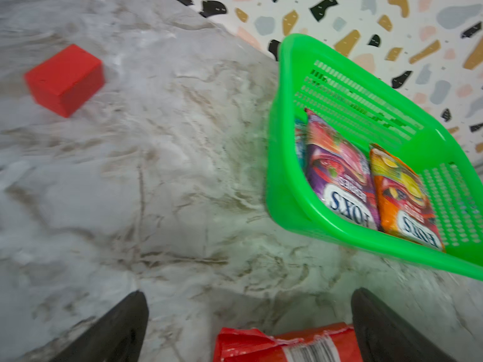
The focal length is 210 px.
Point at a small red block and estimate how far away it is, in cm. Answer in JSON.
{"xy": [63, 79], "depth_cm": 18.1}
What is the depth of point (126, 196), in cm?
18.9
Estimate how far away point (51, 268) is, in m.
0.15
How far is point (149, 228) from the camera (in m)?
0.19
